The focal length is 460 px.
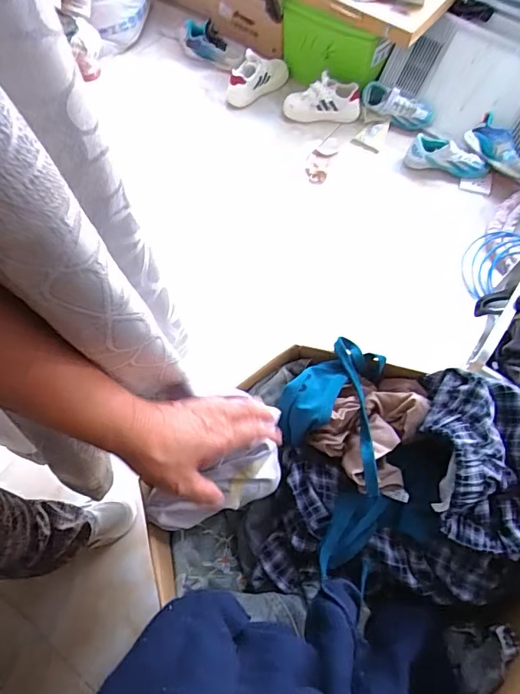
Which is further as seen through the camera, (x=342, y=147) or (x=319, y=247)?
(x=319, y=247)

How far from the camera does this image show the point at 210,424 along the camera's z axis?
14.76 inches

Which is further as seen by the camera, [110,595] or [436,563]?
[110,595]

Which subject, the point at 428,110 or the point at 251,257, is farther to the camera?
the point at 251,257

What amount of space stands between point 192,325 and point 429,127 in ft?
4.067

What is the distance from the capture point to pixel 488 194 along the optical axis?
57.57 inches

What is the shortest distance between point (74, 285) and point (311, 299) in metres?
1.709

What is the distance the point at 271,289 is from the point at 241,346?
1.105 feet

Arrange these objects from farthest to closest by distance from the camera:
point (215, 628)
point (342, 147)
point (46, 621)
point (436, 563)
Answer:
point (342, 147) > point (46, 621) > point (436, 563) > point (215, 628)

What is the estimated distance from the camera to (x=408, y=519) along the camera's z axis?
1.675 feet

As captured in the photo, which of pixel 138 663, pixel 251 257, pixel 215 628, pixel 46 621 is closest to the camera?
pixel 138 663

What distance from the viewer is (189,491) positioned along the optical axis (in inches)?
13.95

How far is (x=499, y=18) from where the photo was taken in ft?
4.600

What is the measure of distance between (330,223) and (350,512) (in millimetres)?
1352

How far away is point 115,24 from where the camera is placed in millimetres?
1630

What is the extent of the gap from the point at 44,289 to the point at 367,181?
59.31 inches

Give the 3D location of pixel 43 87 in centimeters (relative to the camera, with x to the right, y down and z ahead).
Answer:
(-8.4, -10.0, 17.9)

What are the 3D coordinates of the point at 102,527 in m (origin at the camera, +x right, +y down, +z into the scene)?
(-0.323, 0.370, 0.945)

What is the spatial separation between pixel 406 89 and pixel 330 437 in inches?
57.87

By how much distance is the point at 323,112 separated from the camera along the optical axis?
1.530 m

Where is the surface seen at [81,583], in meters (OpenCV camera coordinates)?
(-0.367, 0.485, 0.949)

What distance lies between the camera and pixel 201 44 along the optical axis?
1579mm

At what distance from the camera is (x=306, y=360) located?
58.7 cm
